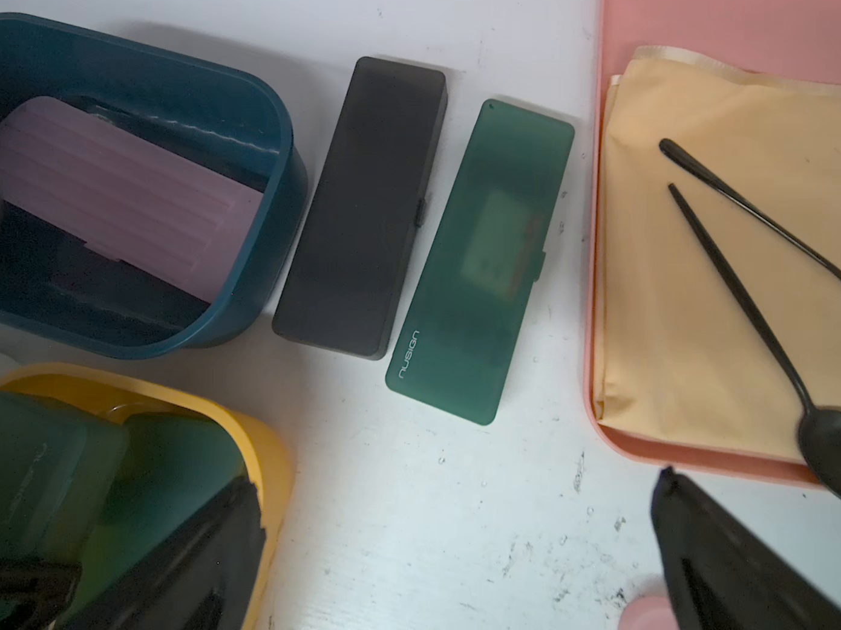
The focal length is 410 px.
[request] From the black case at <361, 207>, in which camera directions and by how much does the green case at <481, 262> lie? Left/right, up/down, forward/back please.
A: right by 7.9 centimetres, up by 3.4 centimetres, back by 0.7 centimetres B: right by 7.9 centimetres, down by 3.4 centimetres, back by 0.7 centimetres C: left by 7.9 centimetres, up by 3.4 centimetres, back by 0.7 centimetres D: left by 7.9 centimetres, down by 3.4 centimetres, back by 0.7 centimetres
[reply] B: right by 7.9 centimetres, down by 3.4 centimetres, back by 0.7 centimetres
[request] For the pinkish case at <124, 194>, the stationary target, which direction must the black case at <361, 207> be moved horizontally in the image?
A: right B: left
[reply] B: left
